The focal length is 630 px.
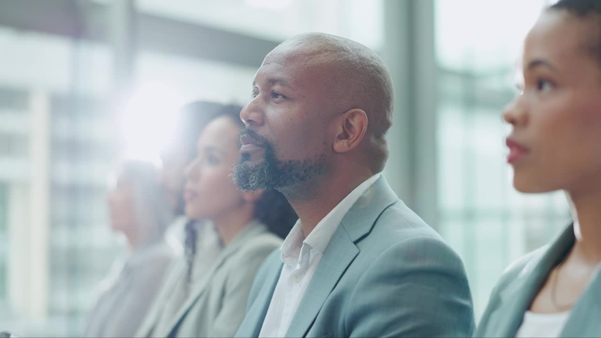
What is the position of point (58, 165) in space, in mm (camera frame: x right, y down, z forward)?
(-1307, -22, 3396)

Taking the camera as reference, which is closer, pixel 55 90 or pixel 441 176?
pixel 55 90

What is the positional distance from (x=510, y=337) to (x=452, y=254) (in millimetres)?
354

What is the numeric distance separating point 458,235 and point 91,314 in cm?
268

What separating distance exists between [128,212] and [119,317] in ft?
1.66

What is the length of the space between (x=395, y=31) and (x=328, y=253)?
11.1 feet

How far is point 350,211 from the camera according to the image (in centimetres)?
151

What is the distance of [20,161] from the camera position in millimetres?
3236

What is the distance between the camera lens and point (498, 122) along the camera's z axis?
4.22m

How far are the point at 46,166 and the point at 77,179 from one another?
0.17 metres

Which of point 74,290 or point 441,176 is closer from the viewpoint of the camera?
point 74,290

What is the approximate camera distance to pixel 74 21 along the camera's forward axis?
342cm

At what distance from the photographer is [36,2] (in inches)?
129

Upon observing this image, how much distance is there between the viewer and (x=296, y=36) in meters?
1.59

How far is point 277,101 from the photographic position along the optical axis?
4.99 ft

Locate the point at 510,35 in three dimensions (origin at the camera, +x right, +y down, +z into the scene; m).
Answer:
(1.33, -0.85, 3.99)

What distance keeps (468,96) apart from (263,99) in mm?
3170

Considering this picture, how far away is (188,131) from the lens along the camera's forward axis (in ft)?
7.61

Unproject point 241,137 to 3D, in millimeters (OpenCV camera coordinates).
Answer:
(-147, -78, 1571)

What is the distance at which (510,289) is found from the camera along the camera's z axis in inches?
41.9

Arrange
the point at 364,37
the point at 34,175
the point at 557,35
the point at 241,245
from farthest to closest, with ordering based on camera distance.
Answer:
the point at 364,37 → the point at 34,175 → the point at 241,245 → the point at 557,35

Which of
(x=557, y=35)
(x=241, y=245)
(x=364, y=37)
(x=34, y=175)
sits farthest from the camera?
(x=364, y=37)
